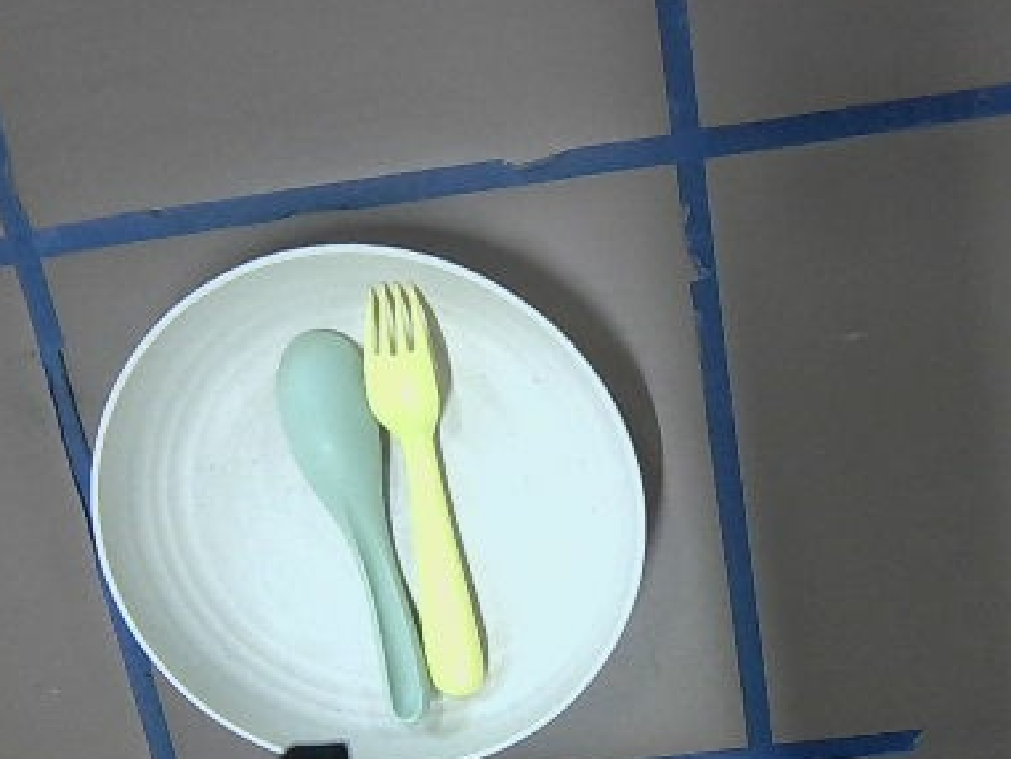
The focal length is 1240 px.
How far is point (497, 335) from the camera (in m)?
0.438
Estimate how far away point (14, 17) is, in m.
0.413
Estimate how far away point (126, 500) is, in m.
0.444
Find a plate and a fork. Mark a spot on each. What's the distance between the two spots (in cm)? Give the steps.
Plate: at (232, 574), depth ≈ 46.7 cm
Fork: at (404, 388), depth ≈ 43.1 cm
Difference in the image plane ≈ 9.8 cm
Depth difference = 46.7 − 43.1 = 3.6 cm
Straight-line distance = √(difference in the image plane² + depth difference²) = √(9.8² + 3.6²) = 10.4 cm
